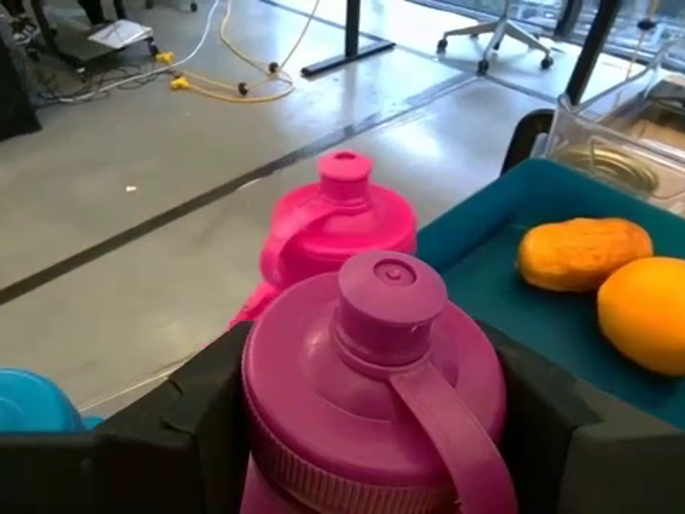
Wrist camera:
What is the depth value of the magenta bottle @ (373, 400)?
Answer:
7.6 centimeters
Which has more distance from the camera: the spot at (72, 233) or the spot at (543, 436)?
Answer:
The spot at (72, 233)
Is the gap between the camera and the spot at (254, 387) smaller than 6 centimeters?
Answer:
Nope
